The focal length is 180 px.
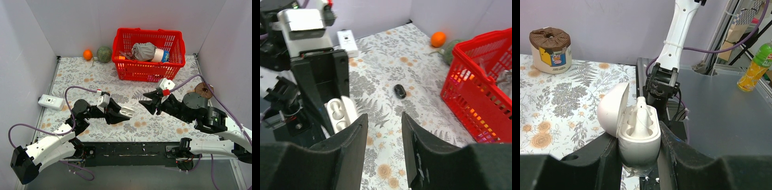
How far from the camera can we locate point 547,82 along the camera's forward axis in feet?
1.902

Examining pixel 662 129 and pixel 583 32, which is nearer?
pixel 662 129

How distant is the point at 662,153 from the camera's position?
79mm

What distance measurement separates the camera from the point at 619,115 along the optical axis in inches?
3.80

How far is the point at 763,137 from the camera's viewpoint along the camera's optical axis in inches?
22.15

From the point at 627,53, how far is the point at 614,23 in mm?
131

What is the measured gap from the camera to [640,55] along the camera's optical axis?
0.770 metres

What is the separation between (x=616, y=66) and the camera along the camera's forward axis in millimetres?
718

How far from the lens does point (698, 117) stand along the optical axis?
1.913ft

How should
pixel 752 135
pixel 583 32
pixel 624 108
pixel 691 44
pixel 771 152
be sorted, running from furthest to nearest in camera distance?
1. pixel 691 44
2. pixel 583 32
3. pixel 752 135
4. pixel 771 152
5. pixel 624 108

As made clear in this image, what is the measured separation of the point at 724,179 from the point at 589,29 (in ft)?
2.402

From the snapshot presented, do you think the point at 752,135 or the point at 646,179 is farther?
the point at 752,135

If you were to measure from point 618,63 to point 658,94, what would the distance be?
1.179 ft

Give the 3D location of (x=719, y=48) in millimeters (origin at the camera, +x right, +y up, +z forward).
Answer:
(291, 181, 729)

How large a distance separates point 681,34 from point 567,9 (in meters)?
0.423

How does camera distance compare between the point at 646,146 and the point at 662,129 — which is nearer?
the point at 646,146

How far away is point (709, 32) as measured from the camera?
72.2 centimetres

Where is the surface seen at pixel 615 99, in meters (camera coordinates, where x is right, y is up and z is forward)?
(-0.017, -0.003, 0.098)

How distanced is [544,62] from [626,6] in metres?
0.334

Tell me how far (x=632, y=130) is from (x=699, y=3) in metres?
0.463

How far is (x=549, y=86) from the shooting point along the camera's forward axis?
0.569 m

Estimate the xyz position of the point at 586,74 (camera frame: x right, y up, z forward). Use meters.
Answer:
(-0.213, 0.073, 0.647)

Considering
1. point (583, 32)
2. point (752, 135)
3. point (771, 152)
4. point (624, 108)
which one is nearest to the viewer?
point (624, 108)
